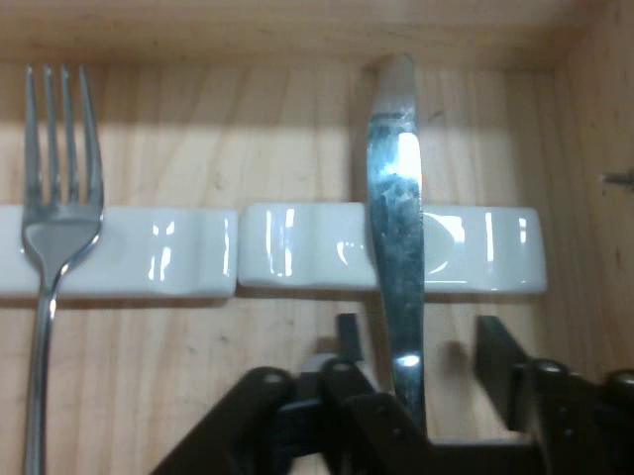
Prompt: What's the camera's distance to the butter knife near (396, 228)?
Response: 0.220 m

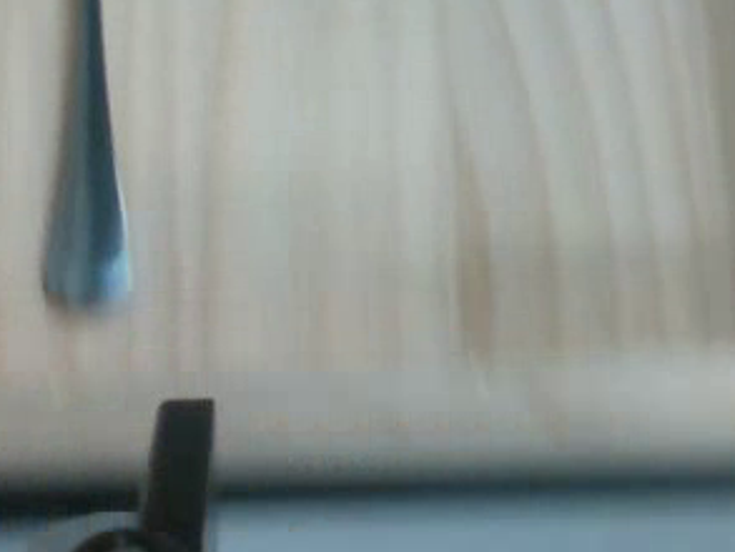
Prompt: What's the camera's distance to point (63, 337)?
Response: 0.376 m

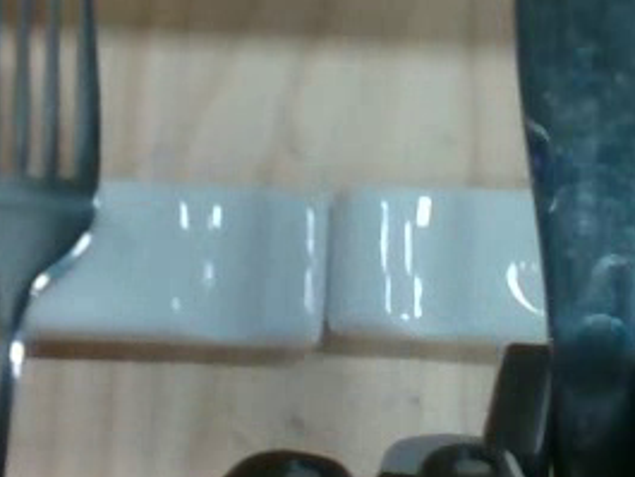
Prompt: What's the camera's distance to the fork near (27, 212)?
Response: 0.298 m

